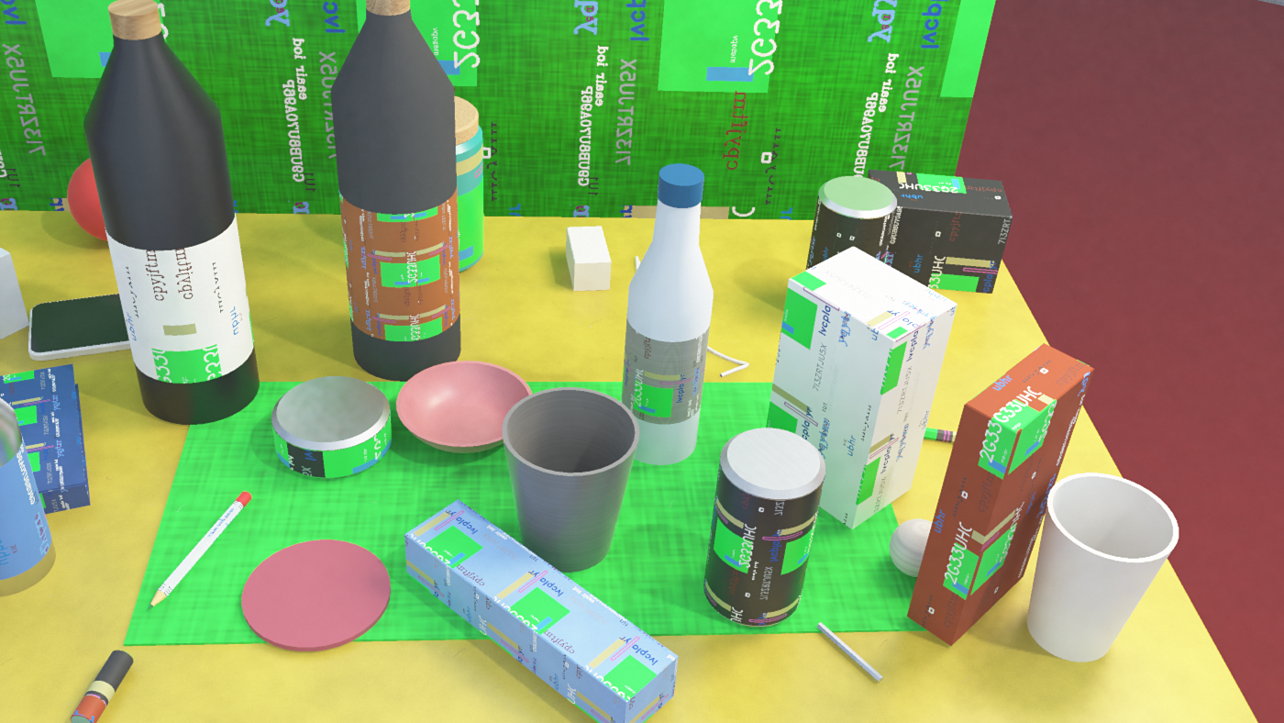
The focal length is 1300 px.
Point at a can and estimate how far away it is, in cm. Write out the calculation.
Position in the image: (762, 526)
Edge pixels: (751, 626), (777, 428)
Apparent size = √((777 − 751)² + (626 − 428)²) = 200 px
Physical size ≈ 13.3 cm
Depth = focal length × physical size / apparent size = 1300 × 13.3 / 200 = 86.5 cm
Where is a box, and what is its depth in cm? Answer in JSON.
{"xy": [997, 490], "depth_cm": 77.3}
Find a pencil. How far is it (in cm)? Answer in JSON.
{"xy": [201, 548], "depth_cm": 87.4}
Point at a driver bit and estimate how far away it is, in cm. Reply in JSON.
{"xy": [850, 652], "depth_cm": 84.2}
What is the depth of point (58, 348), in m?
1.038
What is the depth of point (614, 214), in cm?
141.4
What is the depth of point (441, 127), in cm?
93.3
